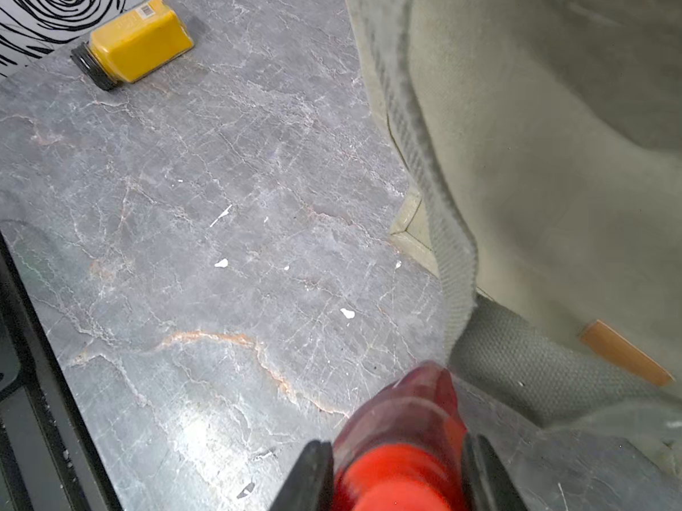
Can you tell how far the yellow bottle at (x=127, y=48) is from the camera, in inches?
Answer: 15.5 in
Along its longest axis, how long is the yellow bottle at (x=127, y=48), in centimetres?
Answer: 10.5 cm
